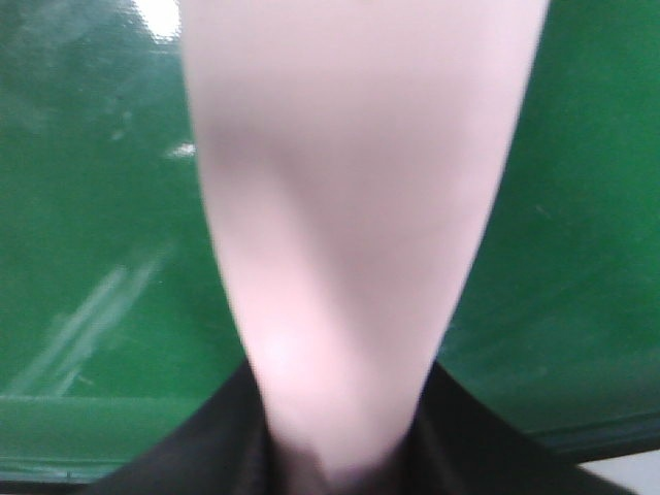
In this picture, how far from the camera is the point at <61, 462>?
Its depth is about 19.7 centimeters.

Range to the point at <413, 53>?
Depth: 6.6 centimeters.

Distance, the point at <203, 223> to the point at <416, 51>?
Straight line: 10.7 centimeters.

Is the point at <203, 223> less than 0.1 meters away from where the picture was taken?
No.

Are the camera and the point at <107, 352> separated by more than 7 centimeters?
Yes.

